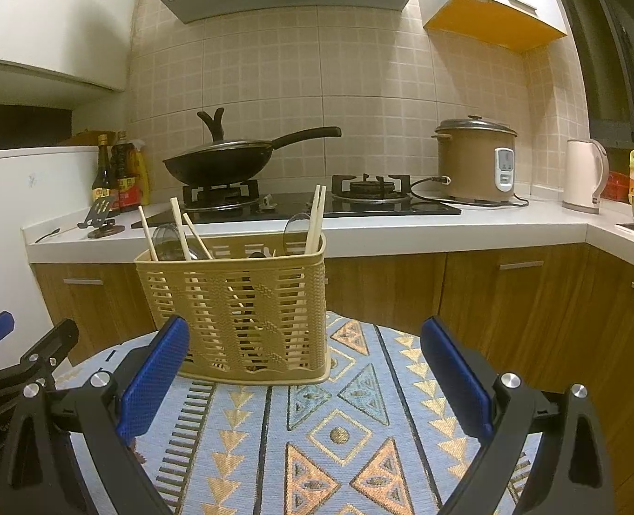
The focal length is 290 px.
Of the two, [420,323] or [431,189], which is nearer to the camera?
[420,323]

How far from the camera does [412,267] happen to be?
0.508 metres

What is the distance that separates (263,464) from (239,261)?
173 millimetres

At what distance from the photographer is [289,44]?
2.768 feet

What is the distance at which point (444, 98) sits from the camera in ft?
3.009

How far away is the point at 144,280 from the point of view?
0.810 ft

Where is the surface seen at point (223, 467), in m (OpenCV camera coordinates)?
(-0.075, 0.174, 0.182)

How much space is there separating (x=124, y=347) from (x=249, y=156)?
503 mm

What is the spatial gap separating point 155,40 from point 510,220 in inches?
54.03

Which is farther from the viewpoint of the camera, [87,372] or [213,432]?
[87,372]

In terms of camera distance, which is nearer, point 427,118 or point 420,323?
point 420,323

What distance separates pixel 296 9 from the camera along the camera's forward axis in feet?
2.591

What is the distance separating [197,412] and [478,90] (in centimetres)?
132.3

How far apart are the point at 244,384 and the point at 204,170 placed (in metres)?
0.531

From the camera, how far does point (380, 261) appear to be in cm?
49.7

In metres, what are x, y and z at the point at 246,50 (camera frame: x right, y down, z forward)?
(-0.259, -0.766, 0.844)

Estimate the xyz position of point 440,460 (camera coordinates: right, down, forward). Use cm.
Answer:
(10.1, 16.6, 17.5)

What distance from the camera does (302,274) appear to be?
0.239 meters

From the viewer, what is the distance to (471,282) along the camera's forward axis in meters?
0.528

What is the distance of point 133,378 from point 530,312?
2.573ft

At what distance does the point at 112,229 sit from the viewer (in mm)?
503

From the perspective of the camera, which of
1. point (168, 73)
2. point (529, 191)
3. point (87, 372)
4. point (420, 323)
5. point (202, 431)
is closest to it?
point (202, 431)

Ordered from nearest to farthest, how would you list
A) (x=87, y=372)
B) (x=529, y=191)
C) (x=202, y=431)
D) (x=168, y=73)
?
(x=202, y=431)
(x=87, y=372)
(x=168, y=73)
(x=529, y=191)
